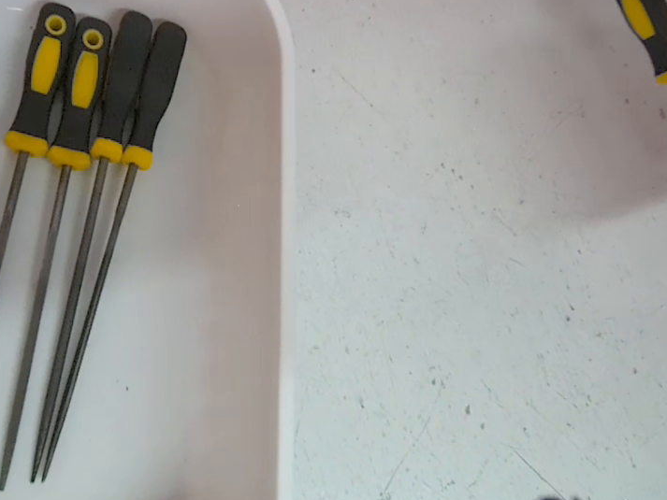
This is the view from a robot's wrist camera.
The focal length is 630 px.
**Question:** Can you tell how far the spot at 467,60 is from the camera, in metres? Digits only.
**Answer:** 0.351

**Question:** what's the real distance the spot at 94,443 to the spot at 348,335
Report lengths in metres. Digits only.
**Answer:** 0.117

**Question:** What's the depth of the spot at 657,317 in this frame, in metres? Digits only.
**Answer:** 0.376

